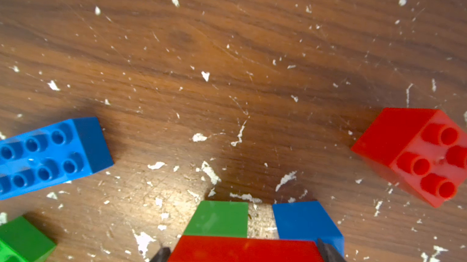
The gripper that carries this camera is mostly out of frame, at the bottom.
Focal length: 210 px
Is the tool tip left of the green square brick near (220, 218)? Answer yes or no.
No
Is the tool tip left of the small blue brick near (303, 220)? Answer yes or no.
Yes
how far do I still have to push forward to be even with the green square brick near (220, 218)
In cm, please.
2.1
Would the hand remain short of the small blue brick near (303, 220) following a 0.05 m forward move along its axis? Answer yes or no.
No
